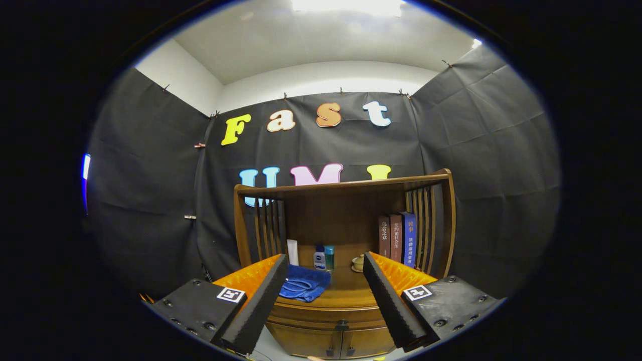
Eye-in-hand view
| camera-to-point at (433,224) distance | 0.408 meters |
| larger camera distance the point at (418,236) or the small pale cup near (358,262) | the small pale cup near (358,262) |
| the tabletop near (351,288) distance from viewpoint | 0.439 meters |
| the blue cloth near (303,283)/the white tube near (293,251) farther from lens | the white tube |
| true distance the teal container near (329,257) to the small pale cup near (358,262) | 0.117 meters |
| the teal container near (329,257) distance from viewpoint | 0.601 meters |
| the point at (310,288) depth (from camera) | 0.392 meters |
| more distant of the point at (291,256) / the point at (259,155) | the point at (259,155) |
